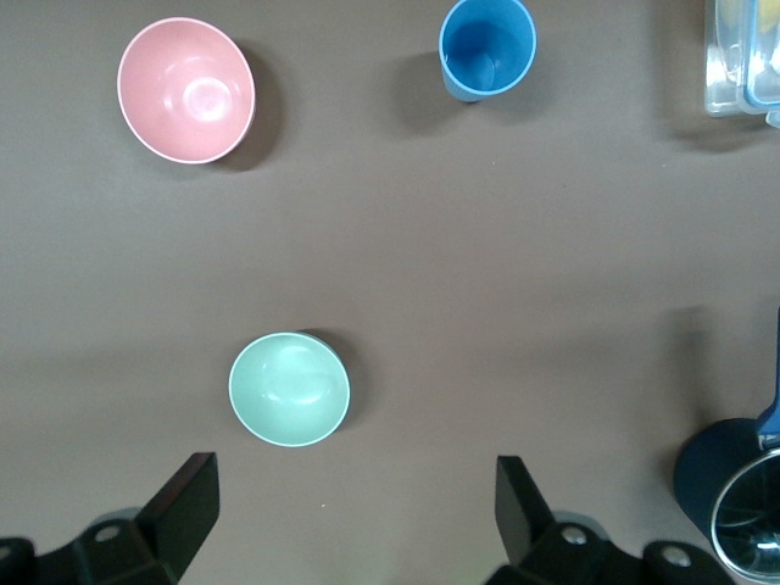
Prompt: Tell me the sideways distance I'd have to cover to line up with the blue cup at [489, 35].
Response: Close to 4.3 inches to the right.

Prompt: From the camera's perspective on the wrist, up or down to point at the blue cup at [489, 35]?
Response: Should be up.

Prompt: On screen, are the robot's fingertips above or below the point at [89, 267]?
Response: The robot's fingertips appear below the point at [89, 267] in the image.

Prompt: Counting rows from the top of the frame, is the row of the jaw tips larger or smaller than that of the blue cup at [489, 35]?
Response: The row number is larger for the jaw tips.

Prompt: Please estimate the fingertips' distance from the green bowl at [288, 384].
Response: Something like 17.0 inches.

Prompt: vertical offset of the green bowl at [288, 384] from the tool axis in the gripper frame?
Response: Shift 3.8 inches down.

